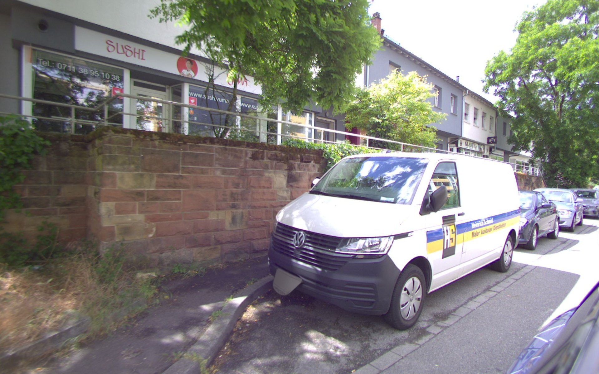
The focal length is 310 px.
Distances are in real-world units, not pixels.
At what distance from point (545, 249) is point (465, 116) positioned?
16016mm

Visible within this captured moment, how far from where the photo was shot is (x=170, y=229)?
423 cm

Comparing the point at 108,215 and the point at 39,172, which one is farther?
the point at 39,172

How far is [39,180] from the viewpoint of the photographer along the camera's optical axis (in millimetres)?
4391

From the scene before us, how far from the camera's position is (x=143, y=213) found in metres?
4.05

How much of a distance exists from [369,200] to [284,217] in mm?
1028

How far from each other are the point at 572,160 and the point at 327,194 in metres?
26.1

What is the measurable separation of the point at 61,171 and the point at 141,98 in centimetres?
177

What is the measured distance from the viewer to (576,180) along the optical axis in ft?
71.9

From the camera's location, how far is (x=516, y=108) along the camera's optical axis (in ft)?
76.6

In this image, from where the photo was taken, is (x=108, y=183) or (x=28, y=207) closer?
(x=108, y=183)

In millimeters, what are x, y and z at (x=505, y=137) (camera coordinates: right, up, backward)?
(18936, 3958, -27925)

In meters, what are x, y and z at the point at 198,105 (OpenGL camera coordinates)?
(-1.46, 1.13, -4.64)

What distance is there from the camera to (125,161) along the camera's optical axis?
12.8ft

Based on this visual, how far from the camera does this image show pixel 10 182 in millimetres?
4077

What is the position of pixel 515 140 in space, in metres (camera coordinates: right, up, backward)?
(17.54, 3.28, -24.68)

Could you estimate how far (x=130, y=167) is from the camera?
3928 mm

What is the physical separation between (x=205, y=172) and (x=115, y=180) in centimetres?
116

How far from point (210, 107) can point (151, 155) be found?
1.76 m

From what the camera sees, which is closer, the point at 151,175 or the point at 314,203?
the point at 314,203

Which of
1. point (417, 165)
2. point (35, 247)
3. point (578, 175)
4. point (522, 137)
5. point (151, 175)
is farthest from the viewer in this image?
point (522, 137)

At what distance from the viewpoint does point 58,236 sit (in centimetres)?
453

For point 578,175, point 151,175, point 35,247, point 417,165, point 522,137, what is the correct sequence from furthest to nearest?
point 522,137 → point 578,175 → point 35,247 → point 151,175 → point 417,165
